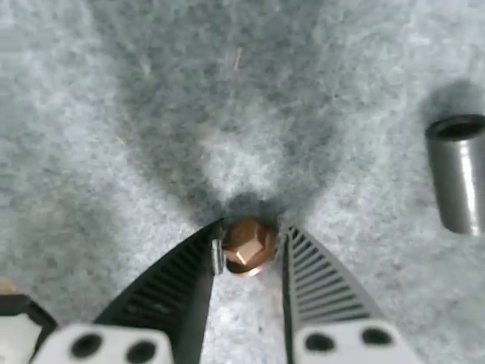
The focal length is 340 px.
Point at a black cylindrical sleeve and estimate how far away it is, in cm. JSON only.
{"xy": [458, 182], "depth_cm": 10.7}
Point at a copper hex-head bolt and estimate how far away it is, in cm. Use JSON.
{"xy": [244, 250], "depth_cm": 11.2}
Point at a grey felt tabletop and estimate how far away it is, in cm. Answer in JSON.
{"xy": [136, 106], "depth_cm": 10.0}
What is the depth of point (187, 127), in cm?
10.2
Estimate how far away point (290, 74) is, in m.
0.10
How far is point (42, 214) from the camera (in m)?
0.11
